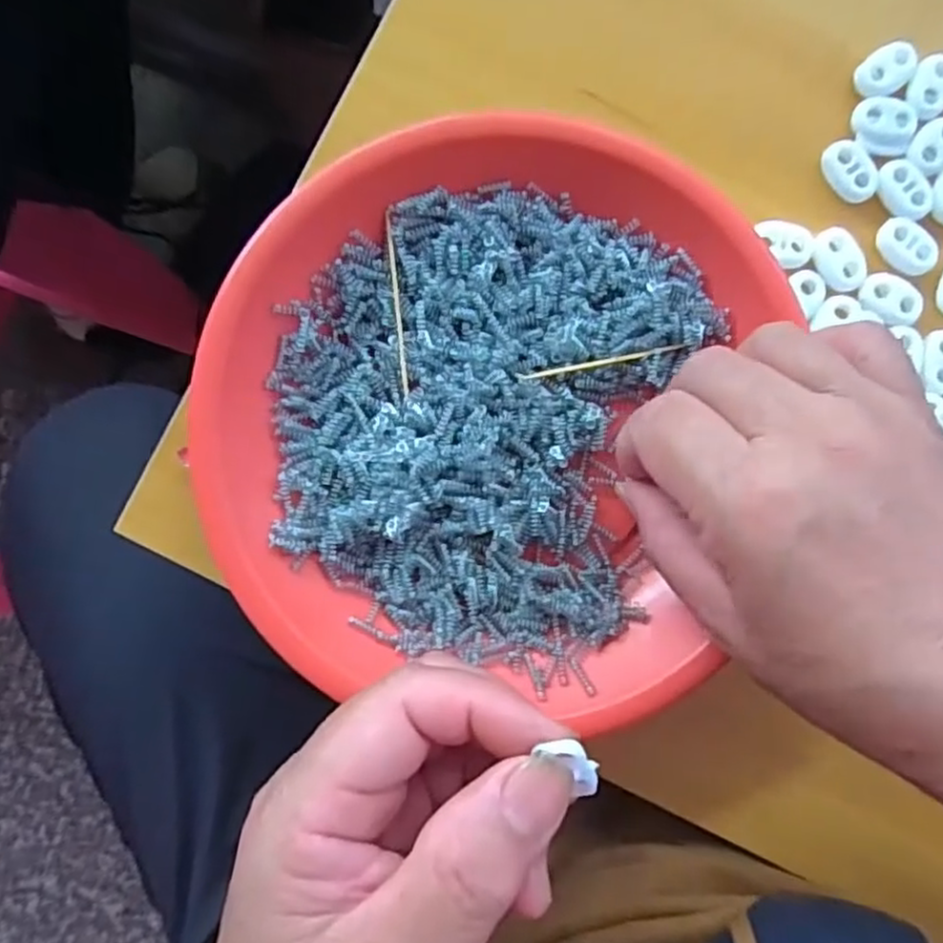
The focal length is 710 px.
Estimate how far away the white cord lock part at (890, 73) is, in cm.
24.8
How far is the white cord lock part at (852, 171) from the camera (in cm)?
24.8
